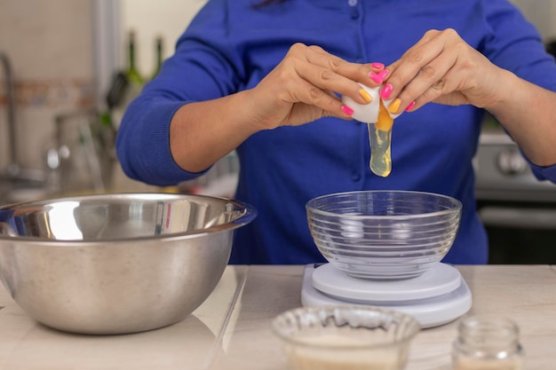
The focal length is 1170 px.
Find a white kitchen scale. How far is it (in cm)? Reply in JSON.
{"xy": [392, 295], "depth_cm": 125.9}
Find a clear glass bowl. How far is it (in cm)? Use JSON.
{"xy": [384, 232], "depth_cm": 126.3}
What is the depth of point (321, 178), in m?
1.707
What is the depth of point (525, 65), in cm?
167.6
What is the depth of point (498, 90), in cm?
146.1
